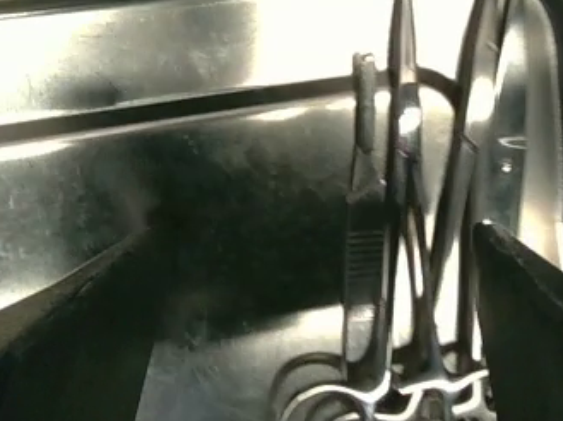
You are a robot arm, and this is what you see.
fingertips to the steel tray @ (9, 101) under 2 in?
no
